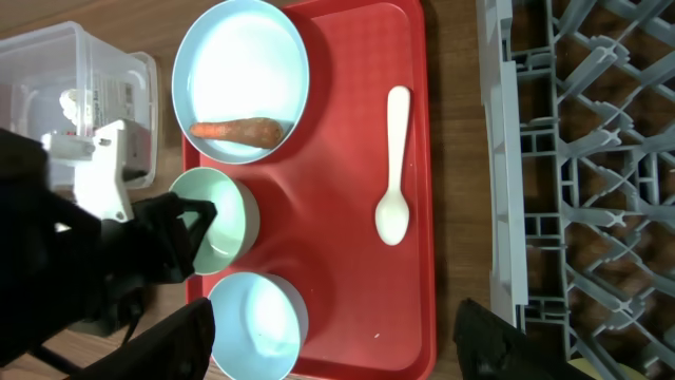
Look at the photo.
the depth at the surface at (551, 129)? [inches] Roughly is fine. about 11 inches
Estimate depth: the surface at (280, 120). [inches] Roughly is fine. about 16 inches
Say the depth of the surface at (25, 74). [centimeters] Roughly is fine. about 52 centimeters
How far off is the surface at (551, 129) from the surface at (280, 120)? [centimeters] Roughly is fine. about 27 centimeters
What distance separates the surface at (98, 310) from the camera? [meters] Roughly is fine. about 0.22 meters
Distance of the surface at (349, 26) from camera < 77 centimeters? yes
